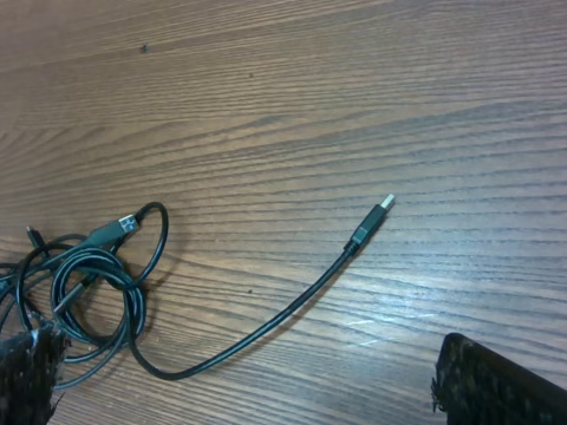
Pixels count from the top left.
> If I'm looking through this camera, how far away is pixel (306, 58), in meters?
About 0.320 meters.
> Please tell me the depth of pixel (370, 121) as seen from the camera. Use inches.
I'd say 11.3 inches.
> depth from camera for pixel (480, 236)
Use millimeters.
244 millimeters or so.
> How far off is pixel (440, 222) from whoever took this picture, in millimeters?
It's 253 millimeters away.
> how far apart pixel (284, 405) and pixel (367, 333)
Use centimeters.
About 7.1 centimeters.
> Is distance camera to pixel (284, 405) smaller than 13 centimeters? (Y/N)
N.
